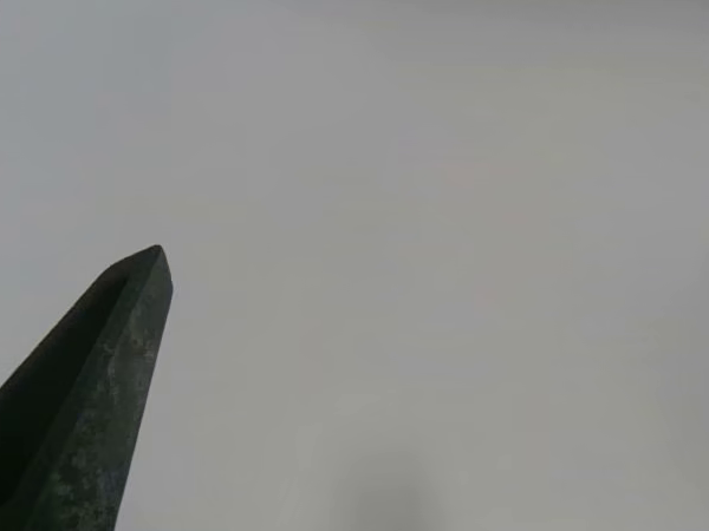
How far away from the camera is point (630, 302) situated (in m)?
0.28

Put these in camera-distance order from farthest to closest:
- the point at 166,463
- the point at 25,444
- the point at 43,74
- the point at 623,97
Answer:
the point at 43,74
the point at 623,97
the point at 166,463
the point at 25,444

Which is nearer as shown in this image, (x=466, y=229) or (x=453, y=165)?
(x=466, y=229)

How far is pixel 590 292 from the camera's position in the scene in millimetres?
285

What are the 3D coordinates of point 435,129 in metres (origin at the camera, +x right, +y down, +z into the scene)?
(0.039, -0.064, 0.359)

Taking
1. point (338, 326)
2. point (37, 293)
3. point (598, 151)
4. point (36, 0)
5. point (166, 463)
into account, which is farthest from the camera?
point (36, 0)

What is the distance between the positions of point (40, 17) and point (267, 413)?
1.040 ft

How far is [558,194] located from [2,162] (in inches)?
10.11

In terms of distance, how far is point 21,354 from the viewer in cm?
29.0

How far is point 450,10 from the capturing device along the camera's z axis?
428 mm

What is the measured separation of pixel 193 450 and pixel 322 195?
127 mm

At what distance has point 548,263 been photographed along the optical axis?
11.66 inches

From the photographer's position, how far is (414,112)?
0.37m

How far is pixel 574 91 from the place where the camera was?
36.9cm

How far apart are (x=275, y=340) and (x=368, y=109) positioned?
0.14 metres

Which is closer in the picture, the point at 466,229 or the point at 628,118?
the point at 466,229

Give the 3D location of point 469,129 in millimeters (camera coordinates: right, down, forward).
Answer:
(54, -63, 356)

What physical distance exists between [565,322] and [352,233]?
0.10 metres

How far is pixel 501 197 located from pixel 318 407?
0.12 meters

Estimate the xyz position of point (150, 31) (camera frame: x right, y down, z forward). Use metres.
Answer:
(-0.113, -0.131, 0.437)

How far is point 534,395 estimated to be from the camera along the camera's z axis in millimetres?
257

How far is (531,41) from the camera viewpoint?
1.314ft
